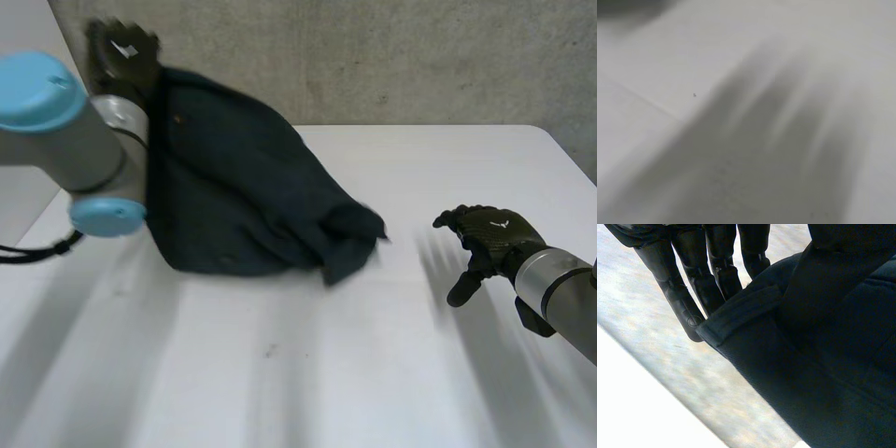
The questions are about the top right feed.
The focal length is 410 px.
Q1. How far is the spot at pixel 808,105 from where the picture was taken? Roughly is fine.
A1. 16 inches

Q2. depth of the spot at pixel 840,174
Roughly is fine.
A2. 15 inches

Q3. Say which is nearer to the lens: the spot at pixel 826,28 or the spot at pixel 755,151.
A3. the spot at pixel 755,151

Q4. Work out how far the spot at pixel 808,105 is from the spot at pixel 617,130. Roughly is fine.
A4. 7 inches

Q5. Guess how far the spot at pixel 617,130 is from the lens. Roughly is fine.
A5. 13 inches

